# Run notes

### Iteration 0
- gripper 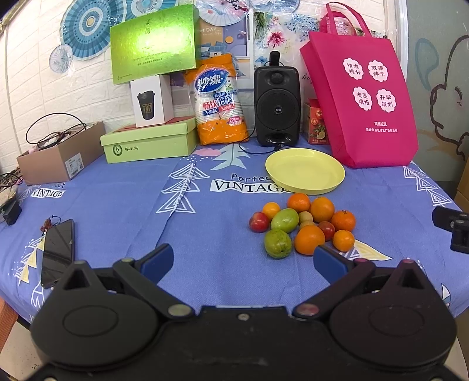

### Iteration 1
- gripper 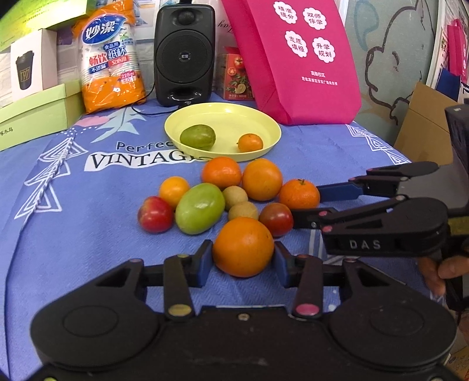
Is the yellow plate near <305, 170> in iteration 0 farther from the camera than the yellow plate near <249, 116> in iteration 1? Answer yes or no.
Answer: Yes.
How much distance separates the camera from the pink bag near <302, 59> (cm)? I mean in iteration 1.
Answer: 39.9

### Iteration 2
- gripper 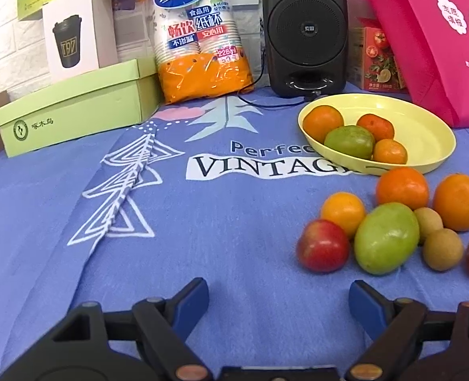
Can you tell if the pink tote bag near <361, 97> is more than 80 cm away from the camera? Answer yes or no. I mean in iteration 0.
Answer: No.
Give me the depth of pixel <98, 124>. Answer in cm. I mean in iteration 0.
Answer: 63.8
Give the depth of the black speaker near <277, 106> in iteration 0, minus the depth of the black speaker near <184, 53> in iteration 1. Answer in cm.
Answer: 19.1
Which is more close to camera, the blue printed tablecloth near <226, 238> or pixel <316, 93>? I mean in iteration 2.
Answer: blue printed tablecloth near <226, 238>
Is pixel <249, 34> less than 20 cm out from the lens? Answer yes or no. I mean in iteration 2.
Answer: No.
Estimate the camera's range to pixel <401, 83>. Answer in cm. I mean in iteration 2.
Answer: 42.6
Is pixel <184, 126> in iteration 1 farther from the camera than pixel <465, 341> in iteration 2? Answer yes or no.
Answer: Yes.
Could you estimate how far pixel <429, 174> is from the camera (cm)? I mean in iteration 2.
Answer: 24.3
